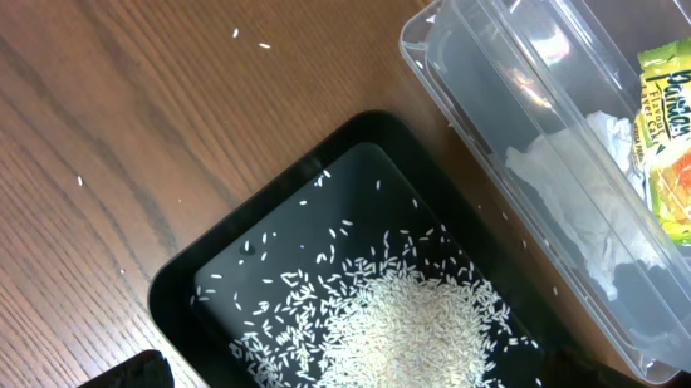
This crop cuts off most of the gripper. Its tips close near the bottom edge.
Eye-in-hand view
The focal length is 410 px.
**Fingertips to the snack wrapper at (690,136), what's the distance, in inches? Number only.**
11.2

